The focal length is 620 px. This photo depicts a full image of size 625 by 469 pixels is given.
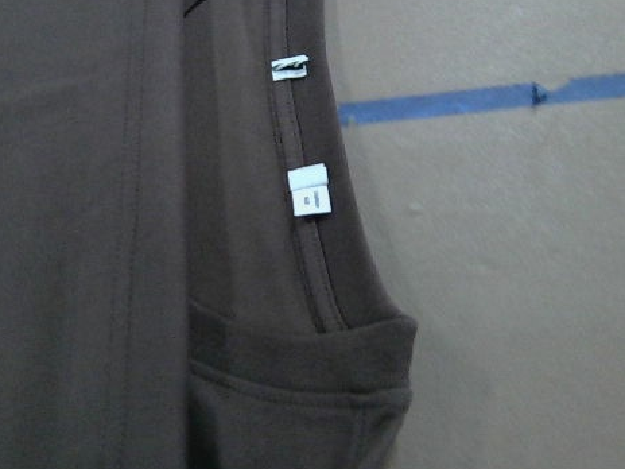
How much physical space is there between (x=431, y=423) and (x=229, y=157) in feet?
0.400

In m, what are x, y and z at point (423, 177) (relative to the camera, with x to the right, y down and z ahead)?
(0.039, -0.020, 0.224)

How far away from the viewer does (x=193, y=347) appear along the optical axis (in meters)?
0.211

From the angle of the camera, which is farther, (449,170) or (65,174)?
(65,174)

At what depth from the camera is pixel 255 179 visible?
23.6cm

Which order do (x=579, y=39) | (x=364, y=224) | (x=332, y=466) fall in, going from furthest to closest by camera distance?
1. (x=579, y=39)
2. (x=364, y=224)
3. (x=332, y=466)

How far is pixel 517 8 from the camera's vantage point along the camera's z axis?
0.250 metres

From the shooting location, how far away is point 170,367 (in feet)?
0.669

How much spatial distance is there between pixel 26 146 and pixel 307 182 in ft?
0.420

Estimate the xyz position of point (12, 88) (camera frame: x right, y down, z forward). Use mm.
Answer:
(-136, -67, 275)

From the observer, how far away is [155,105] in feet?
0.818

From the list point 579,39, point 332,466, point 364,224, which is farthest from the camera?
point 579,39

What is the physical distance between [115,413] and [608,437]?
151 mm

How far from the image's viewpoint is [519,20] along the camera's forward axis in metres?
0.247

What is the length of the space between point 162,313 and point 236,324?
2.6 cm

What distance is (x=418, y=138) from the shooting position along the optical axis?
0.758 ft

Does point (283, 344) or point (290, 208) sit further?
point (290, 208)

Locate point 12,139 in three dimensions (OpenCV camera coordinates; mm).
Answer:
(-131, -42, 265)

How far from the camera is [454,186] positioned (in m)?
0.221

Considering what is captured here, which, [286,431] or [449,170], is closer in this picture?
[286,431]

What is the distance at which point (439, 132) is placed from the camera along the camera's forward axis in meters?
0.231

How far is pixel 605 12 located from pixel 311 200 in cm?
13.4

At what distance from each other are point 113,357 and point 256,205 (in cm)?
7.4
